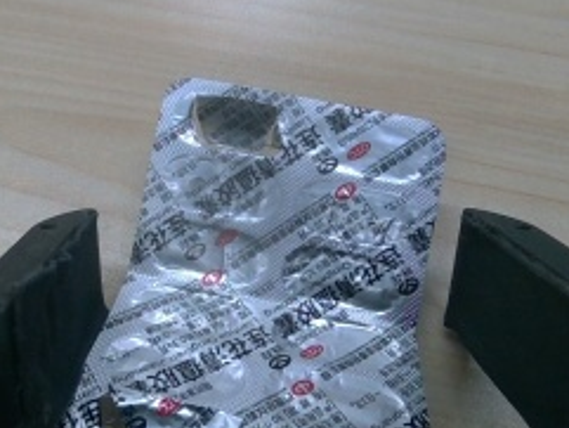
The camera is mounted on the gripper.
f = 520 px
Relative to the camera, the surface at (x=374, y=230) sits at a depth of 0.09 m.
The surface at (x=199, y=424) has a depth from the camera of 0.07 m.
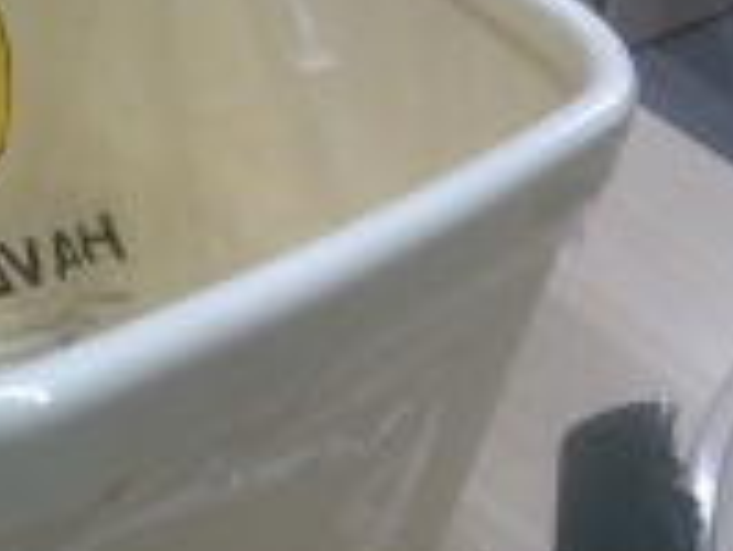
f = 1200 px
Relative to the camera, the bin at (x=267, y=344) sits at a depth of 0.15 m.
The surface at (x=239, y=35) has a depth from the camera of 0.28 m.
